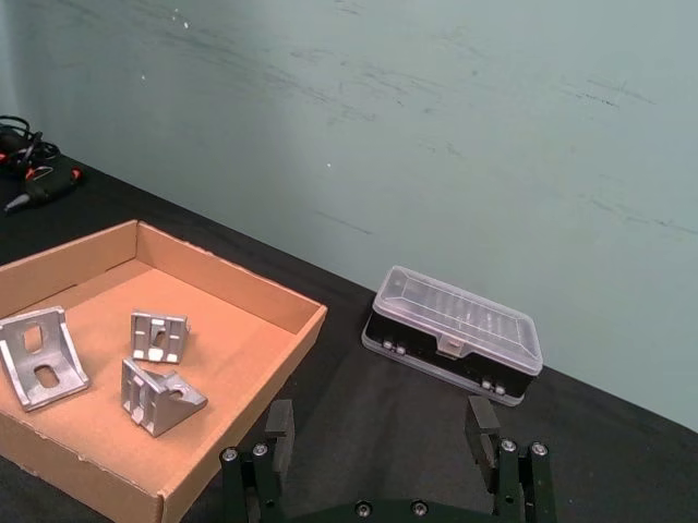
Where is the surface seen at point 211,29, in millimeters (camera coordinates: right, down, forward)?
(-235, -399, 730)

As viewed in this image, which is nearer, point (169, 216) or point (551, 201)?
point (169, 216)

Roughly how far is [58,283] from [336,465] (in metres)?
0.256

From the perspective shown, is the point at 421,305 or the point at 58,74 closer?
the point at 421,305

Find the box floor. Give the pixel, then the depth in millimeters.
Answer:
(93, 429), 253 millimeters

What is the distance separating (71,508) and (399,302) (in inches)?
10.59

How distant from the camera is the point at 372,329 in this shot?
390 millimetres

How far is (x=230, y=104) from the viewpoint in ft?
2.510

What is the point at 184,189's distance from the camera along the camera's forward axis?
86.9cm

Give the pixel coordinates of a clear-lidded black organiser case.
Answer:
(454, 333)

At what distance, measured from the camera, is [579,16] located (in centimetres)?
55.2

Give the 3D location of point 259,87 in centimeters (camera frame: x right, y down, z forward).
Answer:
(-15.3, -30.1, 73.6)

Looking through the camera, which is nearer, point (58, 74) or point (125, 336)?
point (125, 336)

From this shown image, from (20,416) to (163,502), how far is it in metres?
0.120

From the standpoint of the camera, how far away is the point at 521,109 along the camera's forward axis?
0.612 meters

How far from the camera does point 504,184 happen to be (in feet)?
2.155

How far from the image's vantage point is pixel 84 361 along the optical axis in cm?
29.4

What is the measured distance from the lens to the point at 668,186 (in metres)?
0.584

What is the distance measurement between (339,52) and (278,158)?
0.207 m
